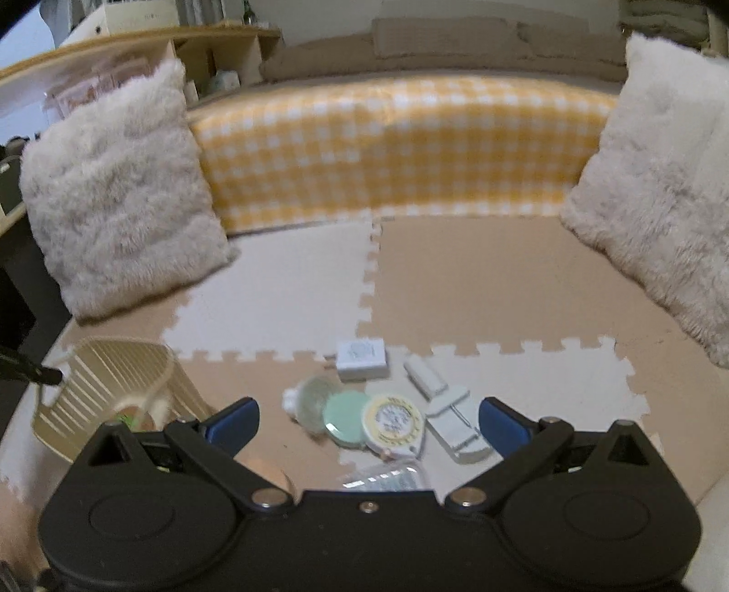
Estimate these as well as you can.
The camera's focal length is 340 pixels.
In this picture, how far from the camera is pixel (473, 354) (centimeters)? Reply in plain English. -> It's about 33 cm away.
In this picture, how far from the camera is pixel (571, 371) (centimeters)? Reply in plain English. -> It's about 29 cm away.
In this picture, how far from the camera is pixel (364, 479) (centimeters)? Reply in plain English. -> It's about 25 cm away.
